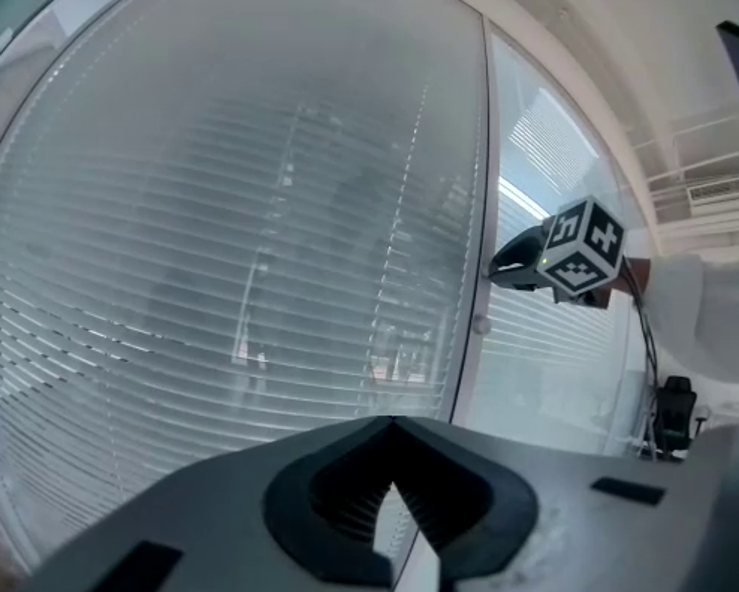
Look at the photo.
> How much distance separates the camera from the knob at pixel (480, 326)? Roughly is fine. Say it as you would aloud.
thirty-seven centimetres
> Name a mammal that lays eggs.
The platypus is a mammal that lays eggs.
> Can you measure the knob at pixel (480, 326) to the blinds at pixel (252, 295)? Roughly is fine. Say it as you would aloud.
thirty-seven centimetres
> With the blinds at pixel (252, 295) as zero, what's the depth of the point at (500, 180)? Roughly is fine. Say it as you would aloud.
sixteen centimetres
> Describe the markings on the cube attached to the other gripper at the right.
The cube's faces have black squares with blocky white patterns on them.
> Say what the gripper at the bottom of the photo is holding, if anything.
Nothing visible.
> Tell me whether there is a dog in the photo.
No, there isn't.
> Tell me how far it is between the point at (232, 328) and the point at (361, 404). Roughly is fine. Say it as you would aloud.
twenty-one centimetres
